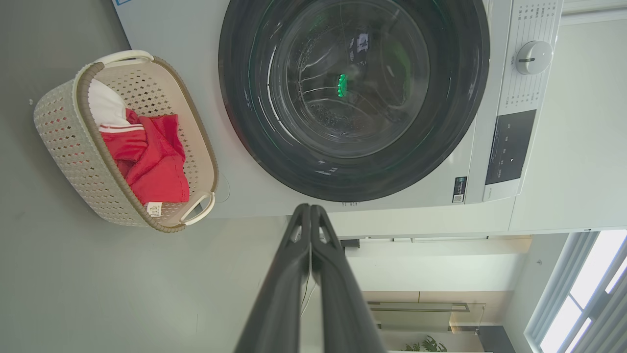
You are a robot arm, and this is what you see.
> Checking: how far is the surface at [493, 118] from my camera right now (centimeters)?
That's 47.5 cm.
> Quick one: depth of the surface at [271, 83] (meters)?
0.441 m, roughly.
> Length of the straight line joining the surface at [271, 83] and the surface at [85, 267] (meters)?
About 0.447 m apart.
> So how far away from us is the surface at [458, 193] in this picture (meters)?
I'd estimate 0.545 m.
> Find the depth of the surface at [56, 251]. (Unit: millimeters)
It's 338 mm away.
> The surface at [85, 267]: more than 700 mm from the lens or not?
no
